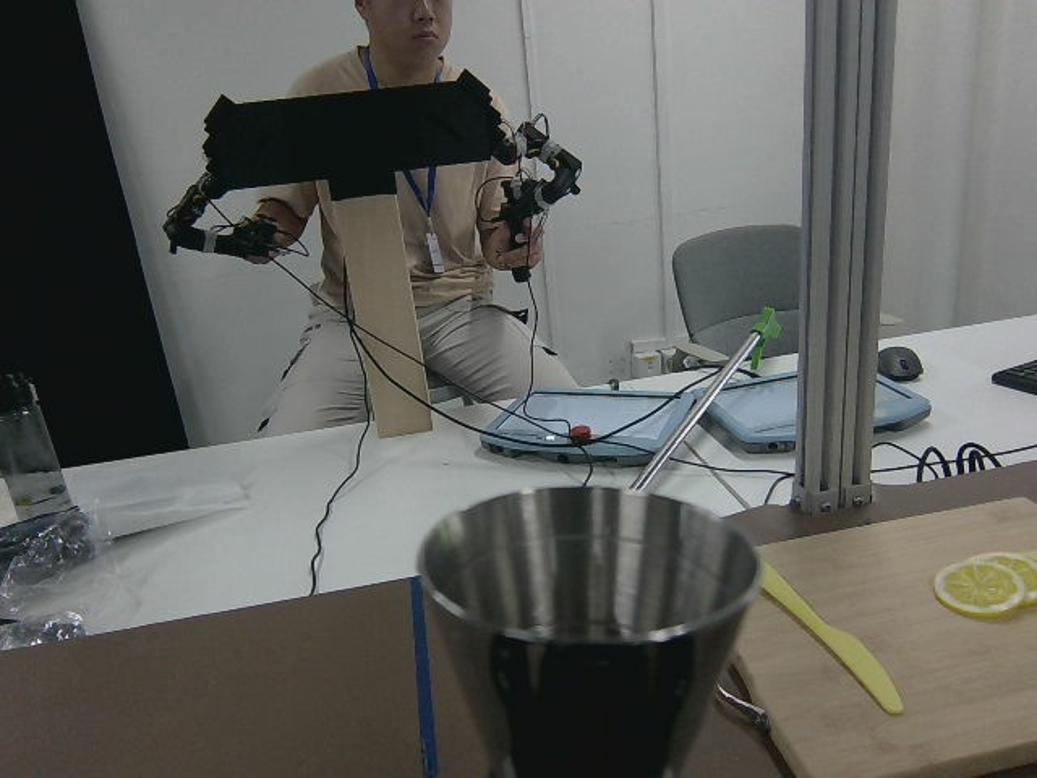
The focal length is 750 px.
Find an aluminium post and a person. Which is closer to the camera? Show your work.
Aluminium post: at (843, 243), depth ≈ 62.3 cm
Person: at (413, 213), depth ≈ 161.5 cm
Depths: 62.3 < 161.5
Closer to the camera: aluminium post
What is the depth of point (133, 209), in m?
2.27
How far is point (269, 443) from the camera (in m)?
1.31
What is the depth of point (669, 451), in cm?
101.5
